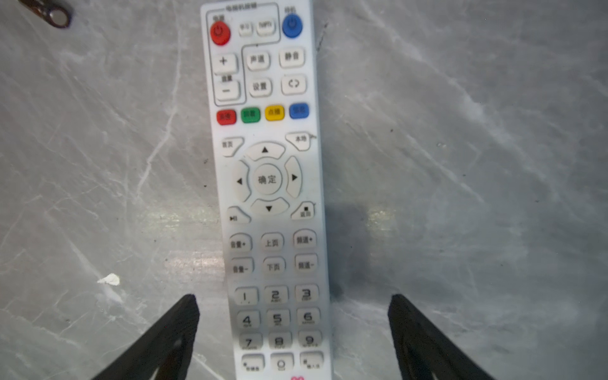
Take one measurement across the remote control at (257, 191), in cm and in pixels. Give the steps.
Physical size ≈ 4.7 cm
Endpoints: (218, 195), (322, 186)
Size in pixels = √((322 - 218)² + (195 - 186)²) = 104 px
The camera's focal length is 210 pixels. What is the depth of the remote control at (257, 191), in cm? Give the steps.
Depth = focal length · physical size / size in pixels = 210 · 4.7 / 104 = 9.5 cm
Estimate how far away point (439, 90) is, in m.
0.106
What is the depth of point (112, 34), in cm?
10.8
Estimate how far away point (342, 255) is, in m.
0.118
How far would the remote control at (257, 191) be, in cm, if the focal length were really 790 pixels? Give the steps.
Depth = focal length · physical size / size in pixels = 790 · 4.7 / 104 = 35.7 cm
